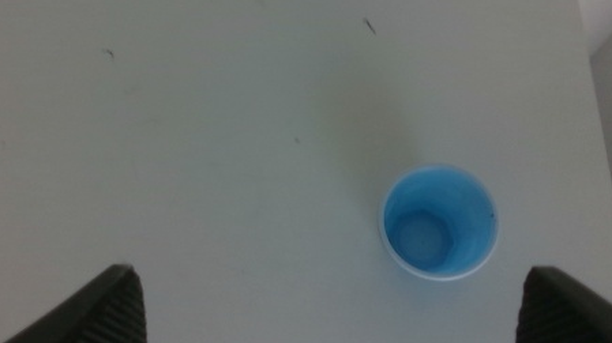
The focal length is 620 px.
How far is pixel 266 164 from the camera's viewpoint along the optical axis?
0.456 metres

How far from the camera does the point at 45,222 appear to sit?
1.471 ft

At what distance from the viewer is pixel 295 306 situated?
1.412 feet

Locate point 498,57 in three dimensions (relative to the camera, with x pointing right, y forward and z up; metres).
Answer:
(0.147, 0.471, 0.087)

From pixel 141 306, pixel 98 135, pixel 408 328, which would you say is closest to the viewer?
pixel 141 306

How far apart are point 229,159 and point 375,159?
0.108 metres

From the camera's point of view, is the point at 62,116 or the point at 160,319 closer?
the point at 160,319

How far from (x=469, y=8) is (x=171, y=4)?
237mm

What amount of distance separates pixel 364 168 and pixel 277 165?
64 millimetres

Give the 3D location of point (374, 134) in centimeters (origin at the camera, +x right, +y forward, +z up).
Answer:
(5.1, 45.9, 2.8)

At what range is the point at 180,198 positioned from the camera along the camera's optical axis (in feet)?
1.481

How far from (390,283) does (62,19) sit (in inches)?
12.77

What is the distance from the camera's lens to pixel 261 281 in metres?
0.435

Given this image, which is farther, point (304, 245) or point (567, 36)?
point (567, 36)

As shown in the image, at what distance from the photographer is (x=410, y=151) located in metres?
0.455

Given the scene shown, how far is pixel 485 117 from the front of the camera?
46.0cm

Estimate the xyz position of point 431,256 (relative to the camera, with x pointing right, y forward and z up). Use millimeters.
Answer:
(88, 435, -59)

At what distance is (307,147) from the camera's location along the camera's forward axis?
45.8 cm

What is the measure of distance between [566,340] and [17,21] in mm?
489

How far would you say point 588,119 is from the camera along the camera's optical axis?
458 millimetres

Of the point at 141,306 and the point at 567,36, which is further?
the point at 567,36

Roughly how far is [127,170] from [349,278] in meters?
0.181

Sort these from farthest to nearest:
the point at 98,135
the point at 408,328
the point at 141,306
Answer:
the point at 98,135, the point at 408,328, the point at 141,306
